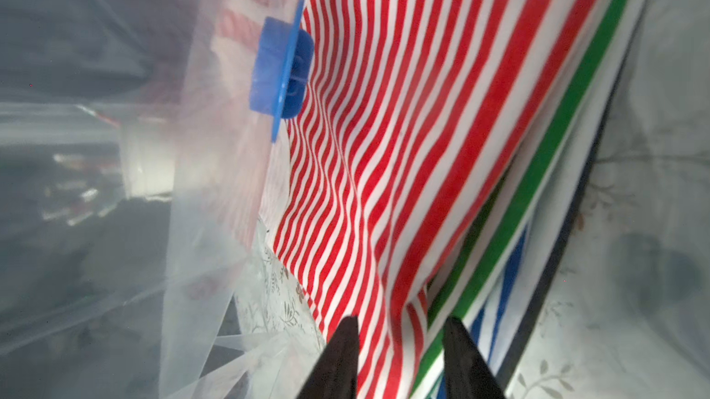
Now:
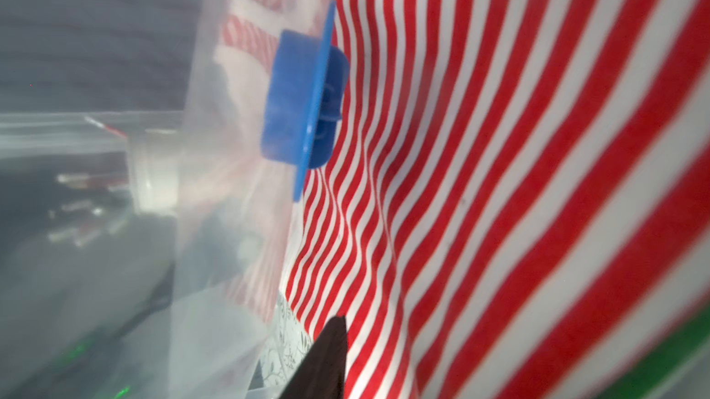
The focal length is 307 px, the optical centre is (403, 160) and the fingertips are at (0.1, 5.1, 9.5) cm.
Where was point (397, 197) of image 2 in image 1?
[355, 143]
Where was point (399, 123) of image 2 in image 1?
[358, 89]
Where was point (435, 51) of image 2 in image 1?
[385, 34]
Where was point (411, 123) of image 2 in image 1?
[367, 87]
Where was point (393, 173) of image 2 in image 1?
[352, 126]
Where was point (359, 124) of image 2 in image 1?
[326, 93]
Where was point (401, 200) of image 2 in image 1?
[359, 145]
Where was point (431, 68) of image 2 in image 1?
[382, 46]
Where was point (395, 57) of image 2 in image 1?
[359, 39]
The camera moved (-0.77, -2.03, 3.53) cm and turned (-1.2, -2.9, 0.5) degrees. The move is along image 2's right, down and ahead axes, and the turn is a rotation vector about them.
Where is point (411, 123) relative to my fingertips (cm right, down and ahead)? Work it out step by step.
In image 1: (367, 87)
Lens distortion: small, but non-square pixels can throw off triangulation
Depth ~ 12.6 cm
Right of the camera = (x - centre x) * depth / focal length = (411 - 403) * 12.6 / 307 = 0.3 cm
Down from the camera = (y - centre y) * depth / focal length = (123 - 160) * 12.6 / 307 = -1.5 cm
Offset = (right, down, depth) - fingertips = (0.3, -1.5, 12.6) - (0.1, 5.1, 9.5) = (0.2, -6.6, 3.1) cm
Is that point where the fingertips would close? no
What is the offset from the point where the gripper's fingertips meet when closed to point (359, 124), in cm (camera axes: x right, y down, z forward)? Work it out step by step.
In image 1: (326, 93)
Lens distortion: small, but non-square pixels can throw off triangulation
Depth ~ 14.8 cm
Right of the camera = (x - centre x) * depth / focal length = (359 - 403) * 14.8 / 307 = -2.1 cm
Down from the camera = (y - centre y) * depth / focal length = (124 - 160) * 14.8 / 307 = -1.7 cm
Offset = (right, down, depth) - fingertips = (-2.1, -1.7, 14.8) - (0.1, 5.1, 9.5) = (-2.2, -6.8, 5.3) cm
Is that point where the fingertips would close? no
